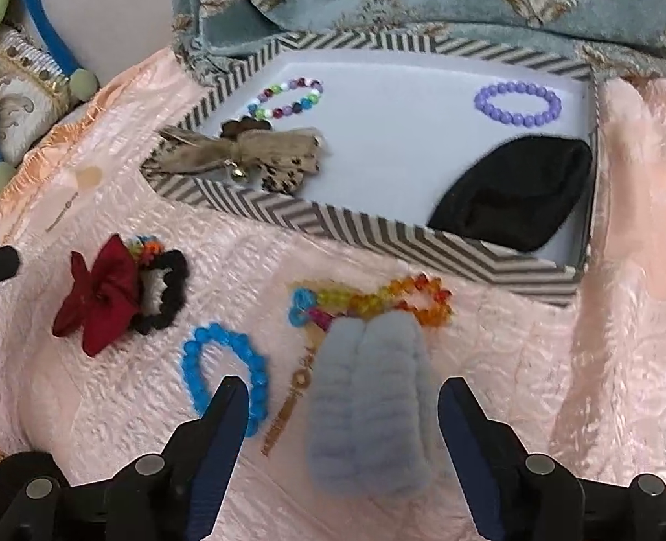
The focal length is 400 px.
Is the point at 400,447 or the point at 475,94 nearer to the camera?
the point at 400,447

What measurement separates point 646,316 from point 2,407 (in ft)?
1.539

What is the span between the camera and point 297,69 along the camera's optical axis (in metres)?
0.402

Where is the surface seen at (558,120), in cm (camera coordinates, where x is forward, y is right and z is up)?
(26.7, 17.9, 12.1)

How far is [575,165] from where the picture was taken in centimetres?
18.6

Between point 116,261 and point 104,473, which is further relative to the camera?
point 116,261

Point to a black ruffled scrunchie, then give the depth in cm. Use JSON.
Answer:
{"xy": [162, 289], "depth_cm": 25.8}

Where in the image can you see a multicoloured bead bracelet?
(286, 98)

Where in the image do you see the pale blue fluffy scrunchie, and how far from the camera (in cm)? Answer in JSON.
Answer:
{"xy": [367, 409], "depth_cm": 14.6}

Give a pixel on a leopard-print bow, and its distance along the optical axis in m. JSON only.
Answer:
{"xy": [250, 159], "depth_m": 0.274}

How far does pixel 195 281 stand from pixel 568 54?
0.400 m

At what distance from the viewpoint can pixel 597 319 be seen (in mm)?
166

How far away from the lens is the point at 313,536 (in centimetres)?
14.7

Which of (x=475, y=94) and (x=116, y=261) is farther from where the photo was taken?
(x=475, y=94)

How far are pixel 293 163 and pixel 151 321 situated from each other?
0.470ft

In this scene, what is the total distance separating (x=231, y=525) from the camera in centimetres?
15.8

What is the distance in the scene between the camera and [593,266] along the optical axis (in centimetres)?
18.7

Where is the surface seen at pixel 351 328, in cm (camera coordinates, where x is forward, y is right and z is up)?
(18.3, 0.9, -2.7)

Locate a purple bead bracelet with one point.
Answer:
(519, 104)

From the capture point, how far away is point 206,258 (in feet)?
0.879

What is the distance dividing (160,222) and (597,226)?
320 mm

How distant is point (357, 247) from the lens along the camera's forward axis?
0.798ft

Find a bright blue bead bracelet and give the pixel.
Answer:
(224,367)
